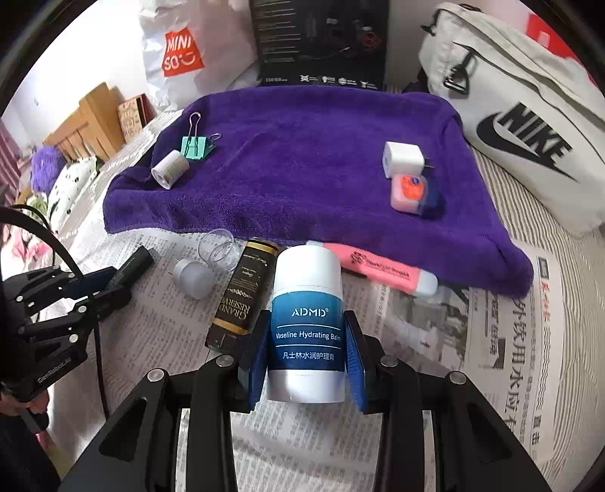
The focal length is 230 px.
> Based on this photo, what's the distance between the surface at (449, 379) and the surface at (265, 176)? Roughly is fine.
195 mm
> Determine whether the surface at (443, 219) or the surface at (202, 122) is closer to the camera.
It's the surface at (443, 219).
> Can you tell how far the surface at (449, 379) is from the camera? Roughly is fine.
Somewhere near 61 mm.
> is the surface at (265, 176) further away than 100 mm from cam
yes
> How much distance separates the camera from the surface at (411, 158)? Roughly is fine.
That's 162 mm.
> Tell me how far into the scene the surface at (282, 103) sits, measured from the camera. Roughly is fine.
About 248 mm from the camera.
